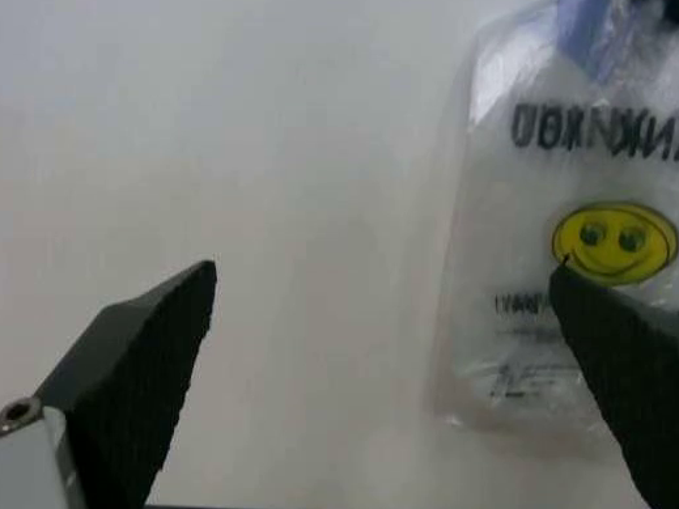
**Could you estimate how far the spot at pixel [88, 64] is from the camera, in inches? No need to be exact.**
17 in

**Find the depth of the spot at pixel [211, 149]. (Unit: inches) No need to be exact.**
18 in

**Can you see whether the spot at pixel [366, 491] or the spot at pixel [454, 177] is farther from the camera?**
the spot at pixel [366, 491]

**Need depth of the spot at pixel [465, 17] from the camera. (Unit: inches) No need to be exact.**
17 in

